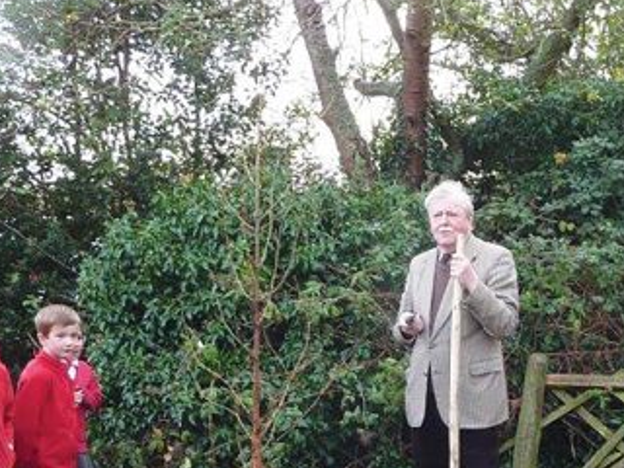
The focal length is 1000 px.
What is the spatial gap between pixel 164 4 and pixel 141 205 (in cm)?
163

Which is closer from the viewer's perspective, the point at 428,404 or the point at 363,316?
the point at 428,404

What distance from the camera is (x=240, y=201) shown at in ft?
19.6

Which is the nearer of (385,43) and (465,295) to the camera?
(465,295)

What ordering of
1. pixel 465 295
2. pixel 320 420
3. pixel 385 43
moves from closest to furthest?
pixel 465 295, pixel 320 420, pixel 385 43

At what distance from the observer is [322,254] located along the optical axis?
592 centimetres

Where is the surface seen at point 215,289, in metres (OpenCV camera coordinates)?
(-0.54, 0.32, 5.78)

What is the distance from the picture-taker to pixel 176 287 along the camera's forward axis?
19.8 feet

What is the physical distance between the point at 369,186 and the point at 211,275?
1867mm

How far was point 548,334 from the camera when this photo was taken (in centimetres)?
585

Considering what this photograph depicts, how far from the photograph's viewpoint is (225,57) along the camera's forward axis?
855 cm

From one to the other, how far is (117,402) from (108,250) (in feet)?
3.00

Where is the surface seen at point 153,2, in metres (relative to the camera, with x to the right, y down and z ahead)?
(-1.26, -1.85, 8.38)

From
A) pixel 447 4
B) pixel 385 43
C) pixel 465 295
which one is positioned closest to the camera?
pixel 465 295

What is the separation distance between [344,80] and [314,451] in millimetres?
4753

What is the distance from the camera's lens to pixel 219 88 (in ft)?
28.1

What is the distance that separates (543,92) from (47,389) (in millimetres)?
5722

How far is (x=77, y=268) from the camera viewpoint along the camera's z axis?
836 centimetres

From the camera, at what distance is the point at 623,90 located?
865cm

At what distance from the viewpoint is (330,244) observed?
232 inches

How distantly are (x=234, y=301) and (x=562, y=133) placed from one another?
4.33 meters

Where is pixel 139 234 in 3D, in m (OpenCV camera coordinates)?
(-1.02, 0.01, 6.14)

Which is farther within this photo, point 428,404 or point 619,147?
point 619,147
